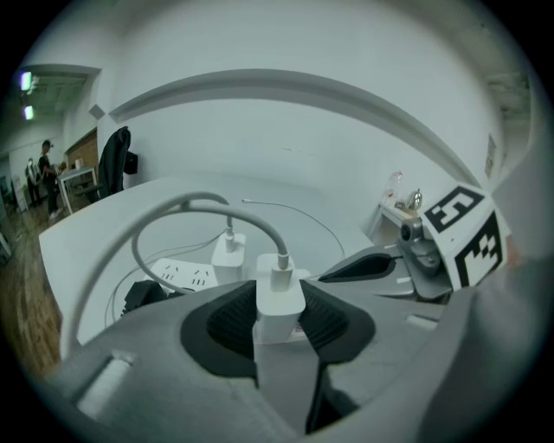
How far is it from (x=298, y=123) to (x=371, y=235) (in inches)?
45.10

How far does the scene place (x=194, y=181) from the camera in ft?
2.063

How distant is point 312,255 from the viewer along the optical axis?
26.4 centimetres

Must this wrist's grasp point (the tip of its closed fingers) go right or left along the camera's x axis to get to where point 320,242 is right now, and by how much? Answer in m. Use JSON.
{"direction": "right", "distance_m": 0.103}

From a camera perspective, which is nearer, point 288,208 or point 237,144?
point 288,208

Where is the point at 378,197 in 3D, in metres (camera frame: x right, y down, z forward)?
(0.885, -0.182, 0.948)

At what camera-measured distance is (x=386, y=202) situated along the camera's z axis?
0.896 m

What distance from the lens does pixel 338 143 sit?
83.3 centimetres

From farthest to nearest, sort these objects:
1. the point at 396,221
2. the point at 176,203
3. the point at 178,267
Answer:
the point at 396,221 → the point at 178,267 → the point at 176,203

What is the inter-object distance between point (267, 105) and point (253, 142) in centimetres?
29.6

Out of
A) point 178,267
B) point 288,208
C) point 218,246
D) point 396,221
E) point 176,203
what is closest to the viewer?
point 176,203

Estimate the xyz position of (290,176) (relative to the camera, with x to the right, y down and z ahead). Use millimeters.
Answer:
(113, -329, 993)

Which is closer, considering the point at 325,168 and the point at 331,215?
the point at 331,215

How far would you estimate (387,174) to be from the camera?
85.6 cm

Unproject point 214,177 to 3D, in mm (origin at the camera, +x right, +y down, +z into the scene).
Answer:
(-384, -255, 748)

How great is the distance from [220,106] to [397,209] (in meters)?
1.658

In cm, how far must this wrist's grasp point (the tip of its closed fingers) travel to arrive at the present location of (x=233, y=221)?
26.1

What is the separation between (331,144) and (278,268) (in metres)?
1.045

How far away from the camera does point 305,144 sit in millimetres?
873

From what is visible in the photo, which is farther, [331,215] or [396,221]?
[396,221]

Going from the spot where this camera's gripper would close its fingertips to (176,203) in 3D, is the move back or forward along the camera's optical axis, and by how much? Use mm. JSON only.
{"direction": "back", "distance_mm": 46}

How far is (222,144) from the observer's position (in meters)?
0.934

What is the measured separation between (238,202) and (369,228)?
3.940 feet

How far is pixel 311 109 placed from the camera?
0.757 metres

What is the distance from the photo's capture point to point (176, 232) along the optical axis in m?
0.250

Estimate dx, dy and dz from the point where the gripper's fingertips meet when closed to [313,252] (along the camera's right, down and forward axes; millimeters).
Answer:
(75, 21, 166)

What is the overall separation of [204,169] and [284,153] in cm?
70.7
